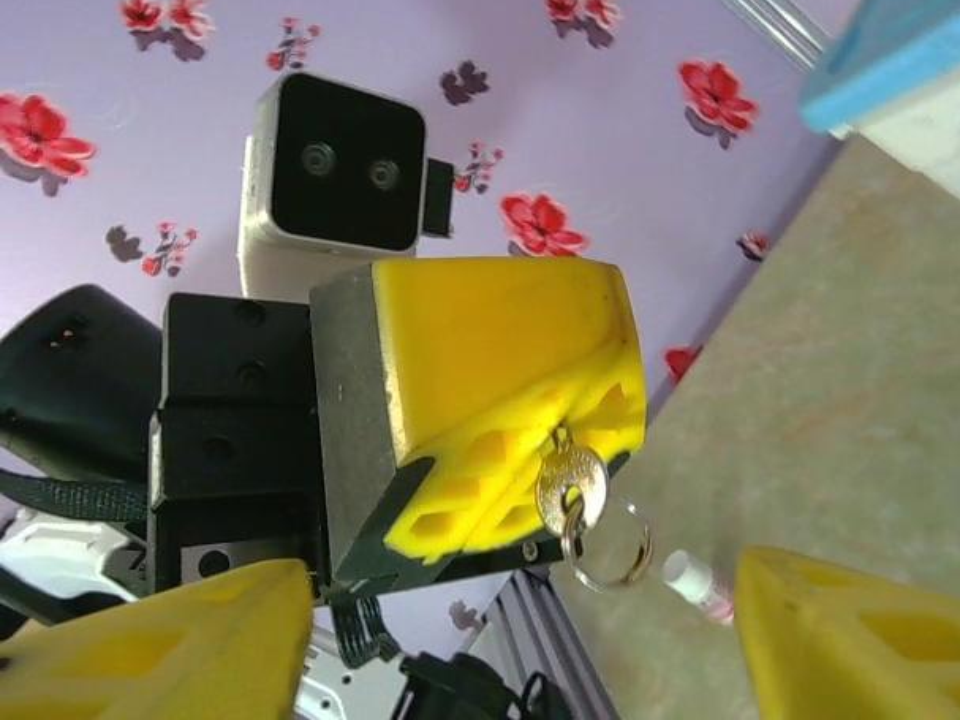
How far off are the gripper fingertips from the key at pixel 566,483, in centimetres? 1.7 centimetres
